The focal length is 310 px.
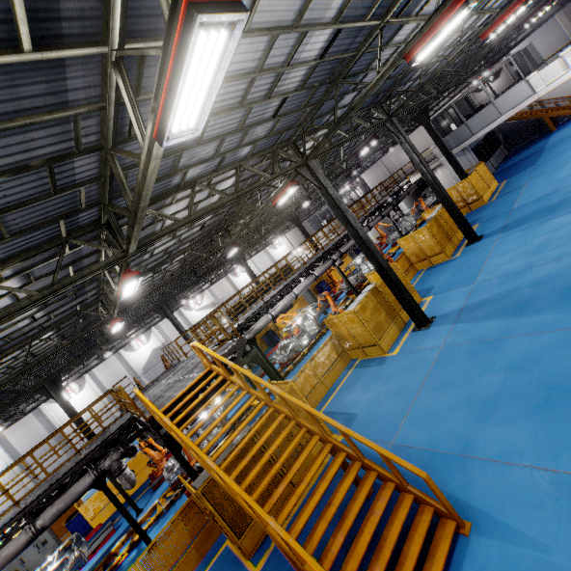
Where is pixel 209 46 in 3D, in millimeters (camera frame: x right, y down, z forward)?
(-699, -2197, 2754)

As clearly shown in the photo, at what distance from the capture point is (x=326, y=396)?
12814 millimetres

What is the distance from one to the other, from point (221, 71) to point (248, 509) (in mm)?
7479

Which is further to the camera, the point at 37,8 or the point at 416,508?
the point at 416,508

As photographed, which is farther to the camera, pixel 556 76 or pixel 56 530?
pixel 556 76

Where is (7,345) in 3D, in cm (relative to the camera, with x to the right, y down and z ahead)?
(-1043, 224, 1135)

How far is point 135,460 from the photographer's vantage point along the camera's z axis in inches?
713

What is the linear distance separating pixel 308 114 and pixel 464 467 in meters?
11.1

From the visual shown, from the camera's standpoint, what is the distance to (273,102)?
8248 millimetres

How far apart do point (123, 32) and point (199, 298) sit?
36695mm

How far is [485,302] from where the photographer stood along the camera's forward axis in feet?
37.0

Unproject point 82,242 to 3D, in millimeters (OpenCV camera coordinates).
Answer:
(-4855, -1034, 7214)

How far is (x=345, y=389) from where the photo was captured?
1235 centimetres

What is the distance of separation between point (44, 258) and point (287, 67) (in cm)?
742

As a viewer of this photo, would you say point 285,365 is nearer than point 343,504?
No

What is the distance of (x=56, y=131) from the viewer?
439 centimetres

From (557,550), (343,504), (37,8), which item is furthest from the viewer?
(343,504)

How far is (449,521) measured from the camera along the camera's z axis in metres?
5.67

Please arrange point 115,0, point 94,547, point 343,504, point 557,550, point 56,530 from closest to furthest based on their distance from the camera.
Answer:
point 115,0 < point 557,550 < point 343,504 < point 94,547 < point 56,530

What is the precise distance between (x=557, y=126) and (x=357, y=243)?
1160 inches

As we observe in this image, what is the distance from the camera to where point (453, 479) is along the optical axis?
6.49 meters

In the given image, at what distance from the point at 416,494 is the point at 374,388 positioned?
520 cm

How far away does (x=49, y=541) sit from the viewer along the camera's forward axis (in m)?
16.3
